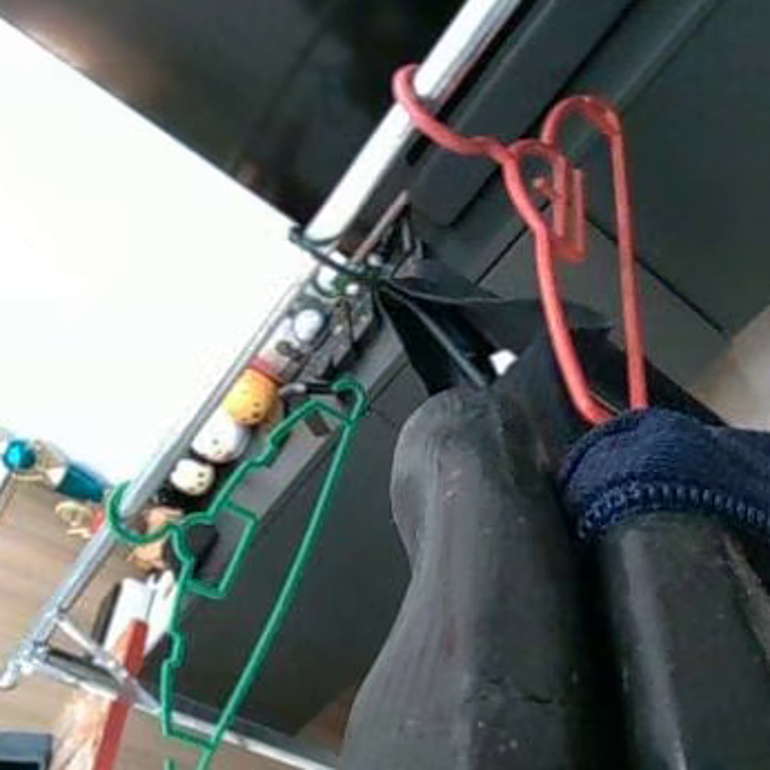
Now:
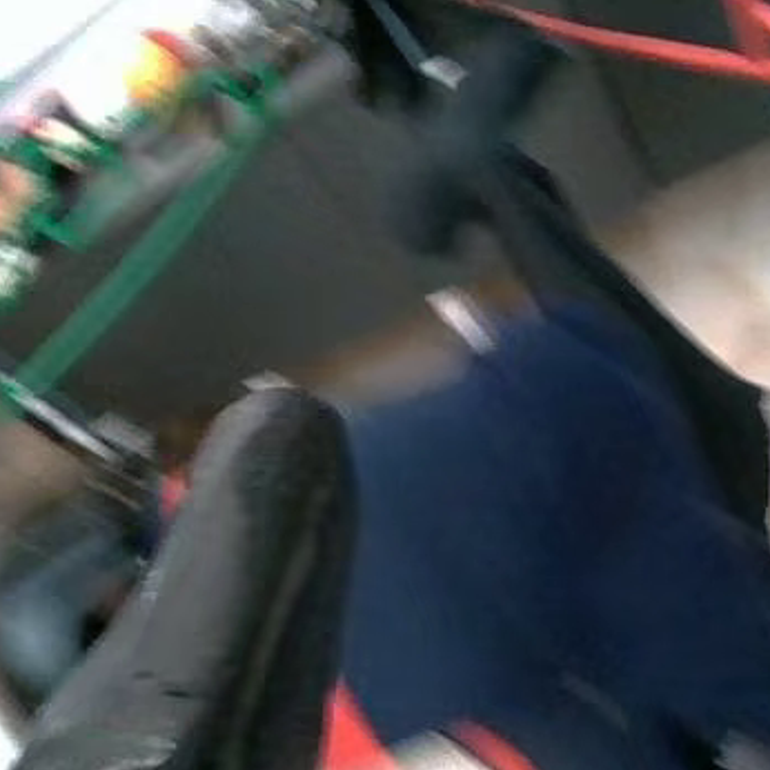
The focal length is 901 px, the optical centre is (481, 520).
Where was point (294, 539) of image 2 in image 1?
on the gripper
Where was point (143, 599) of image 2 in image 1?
on the gripper
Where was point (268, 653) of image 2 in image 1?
on the gripper
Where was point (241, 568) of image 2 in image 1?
on the gripper
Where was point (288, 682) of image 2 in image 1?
on the gripper
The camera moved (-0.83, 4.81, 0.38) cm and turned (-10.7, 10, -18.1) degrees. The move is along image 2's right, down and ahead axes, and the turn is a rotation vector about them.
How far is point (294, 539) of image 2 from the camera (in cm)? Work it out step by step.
Match in image 1: it moves with the camera, so can't triangulate
Depth by eye ≈ 7.0 cm
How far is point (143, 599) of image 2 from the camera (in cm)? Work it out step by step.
Match in image 1: it moves with the camera, so can't triangulate
Depth by eye ≈ 6.5 cm
